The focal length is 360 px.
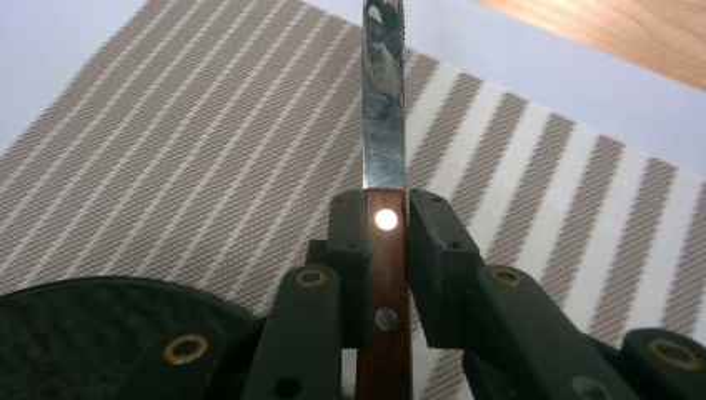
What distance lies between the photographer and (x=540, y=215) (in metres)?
0.151

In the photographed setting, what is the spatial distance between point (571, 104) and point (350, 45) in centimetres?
10.8

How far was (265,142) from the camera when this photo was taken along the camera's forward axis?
0.533 feet

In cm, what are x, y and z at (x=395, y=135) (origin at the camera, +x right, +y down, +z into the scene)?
(1.2, -1.8, 10.3)

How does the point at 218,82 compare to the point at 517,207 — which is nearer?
the point at 517,207

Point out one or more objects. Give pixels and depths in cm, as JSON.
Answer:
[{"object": "knife", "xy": [383, 150], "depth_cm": 10.1}]

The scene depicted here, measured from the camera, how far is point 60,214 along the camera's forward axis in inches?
6.08

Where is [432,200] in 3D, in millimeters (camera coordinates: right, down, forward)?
(21, 0, 96)

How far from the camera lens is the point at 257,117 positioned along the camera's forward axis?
0.167 metres

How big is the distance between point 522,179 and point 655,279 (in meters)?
0.063

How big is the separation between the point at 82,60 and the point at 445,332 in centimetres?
20.8

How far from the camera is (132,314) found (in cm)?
12.1

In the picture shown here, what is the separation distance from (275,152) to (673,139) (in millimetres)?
178

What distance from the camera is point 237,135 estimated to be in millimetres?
164

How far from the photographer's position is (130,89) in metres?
0.173

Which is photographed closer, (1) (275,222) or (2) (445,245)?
(2) (445,245)

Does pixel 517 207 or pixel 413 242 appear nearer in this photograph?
pixel 413 242

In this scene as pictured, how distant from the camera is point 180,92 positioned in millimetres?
172
